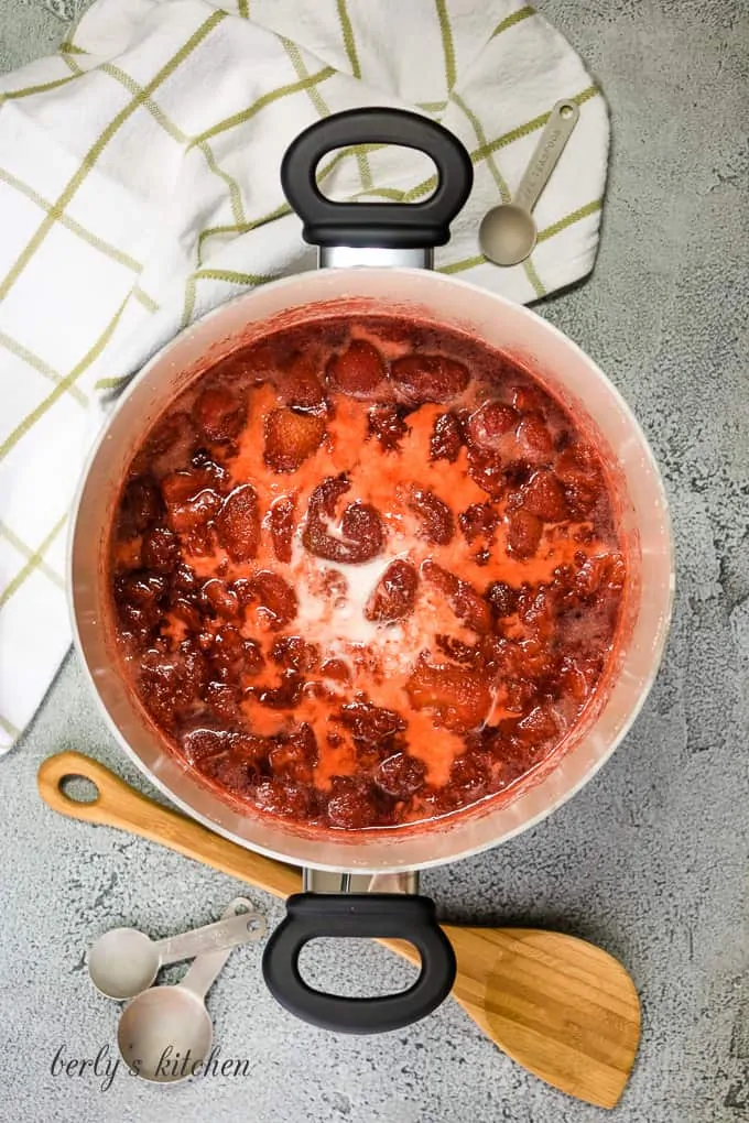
Q: What depth does the camera see the cooked strawberry near (351, 525) at? (Unit: m)
A: About 0.671 meters.
Q: At what distance from the camera does the saucepan appear? (Unit: m)
A: About 0.642 meters.
Q: Tell me how far into the scene the black plastic handle grip near (359, 924) sits, measured from the camera. (Unit: m)
A: About 0.620 meters.
Q: Please report the distance between the lens and the metal measuring spoon near (175, 1018). (Unit: m)
A: About 0.745 meters.
Q: What's the as-the-crow-flies distance from the black plastic handle grip near (359, 924) to the saucepan near (413, 291)? (Unit: m)
A: About 0.256 meters.
Q: Quick check: how far is the cooked strawberry near (351, 525) from the wooden spatula near (492, 977)? (Unit: m)
A: About 0.231 meters.
Q: pixel (148, 274) further than 1 meter from cam
Write 1 for yes and 0 for no.
A: 0
